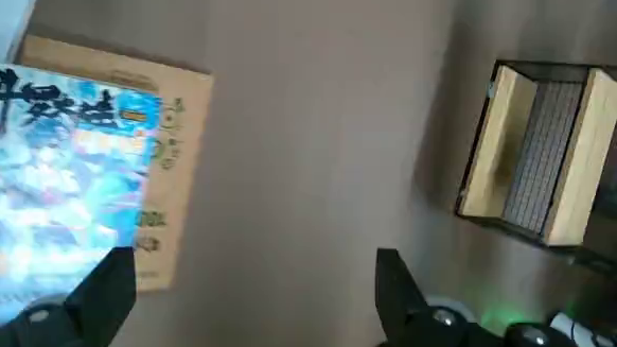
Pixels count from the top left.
The light blue book at (48, 178): how far in front of the fingers, along the direction the hand points?
Answer: 7.0 inches more.
Estimate how far the light blue book at (48, 178) sits to the left or right of the gripper tips.
Answer: It's 7.3 inches to the left.
